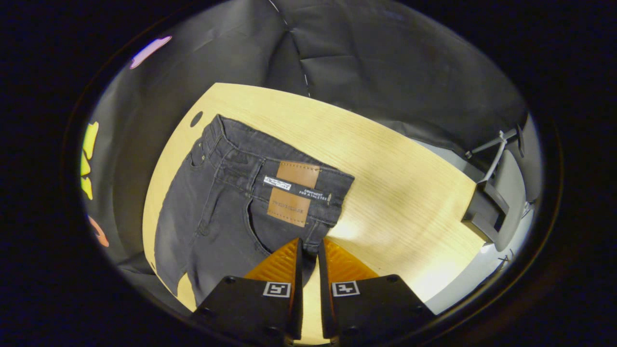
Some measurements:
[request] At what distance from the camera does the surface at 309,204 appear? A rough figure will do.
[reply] 15 cm
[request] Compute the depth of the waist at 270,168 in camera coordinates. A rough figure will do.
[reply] 17 cm
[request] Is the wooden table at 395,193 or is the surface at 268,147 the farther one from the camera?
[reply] the surface at 268,147
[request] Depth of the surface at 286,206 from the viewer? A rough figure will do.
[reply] 15 cm
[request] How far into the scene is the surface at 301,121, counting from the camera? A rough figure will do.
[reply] 18 cm
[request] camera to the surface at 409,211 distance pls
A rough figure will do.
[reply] 12 cm
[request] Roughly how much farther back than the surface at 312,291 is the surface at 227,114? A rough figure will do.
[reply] 15 cm
